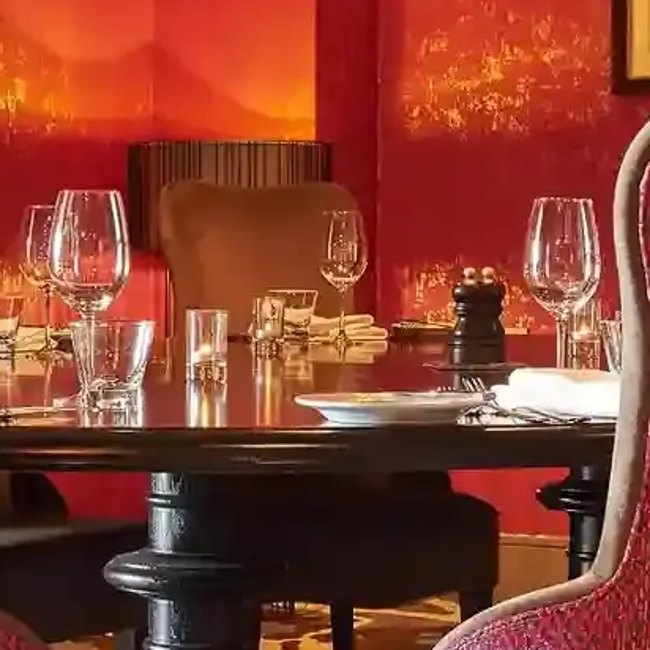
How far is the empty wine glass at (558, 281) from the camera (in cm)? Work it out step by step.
Edges: (562, 197), (562, 367)
True size ~ 20.3 cm
Apparent size = 367 - 197 = 170 px
Focal length ~ 2420 px
Distance = focal length * true size / apparent size = 2420 * 20.3 / 170 = 289.0 cm
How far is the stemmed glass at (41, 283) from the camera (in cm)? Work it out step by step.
Edges: (47, 203), (44, 345)
True size ~ 17.2 cm
Apparent size = sqrt((47 - 44)**2 + (345 - 203)**2) = 142 px
Distance = focal length * true size / apparent size = 2420 * 17.2 / 142 = 293.1 cm
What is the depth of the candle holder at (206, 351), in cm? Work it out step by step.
Edges: (206, 308), (206, 385)
True size ~ 9.4 cm
Apparent size = 385 - 308 = 77 px
Distance = focal length * true size / apparent size = 2420 * 9.4 / 77 = 295.4 cm
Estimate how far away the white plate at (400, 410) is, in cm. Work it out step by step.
Edges: (296, 404), (483, 399)
True size ~ 18.0 cm
Apparent size = sqrt((483 - 296)**2 + (404 - 399)**2) = 187 px
Distance = focal length * true size / apparent size = 2420 * 18.0 / 187 = 232.9 cm
